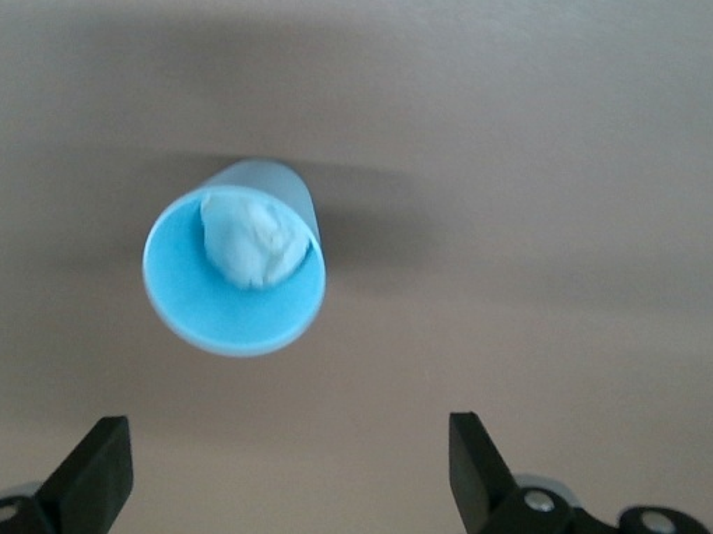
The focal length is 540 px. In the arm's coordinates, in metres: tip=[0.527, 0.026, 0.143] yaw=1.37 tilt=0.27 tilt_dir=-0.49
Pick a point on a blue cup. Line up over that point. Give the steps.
Blue cup: pixel (250, 325)
Going straight down, the gripper lands at: (316, 285)
Gap right in the picture ≈ -0.031 m
Gap up in the picture ≈ -0.023 m
Picture right, in the arm's axes = (cos(yaw), sin(yaw)) = (cos(1.37), sin(1.37)) = (0.199, 0.980)
Picture up, in the arm's axes = (-sin(yaw), cos(yaw)) = (-0.980, 0.199)
Move = gap right × picture right + gap up × picture up = -0.031 × (0.199, 0.980) + (-0.023) × (-0.980, 0.199) = (0.016, -0.035) m
Goal = tip + move = (0.527, 0.026) + (0.016, -0.035) = (0.543, -0.009) m
Length of the move = √(0.016² + (-0.035)²) = 0.038 m
Lined up before moving (within 0.02 m)? 0.038 ≥ 0.02, so no
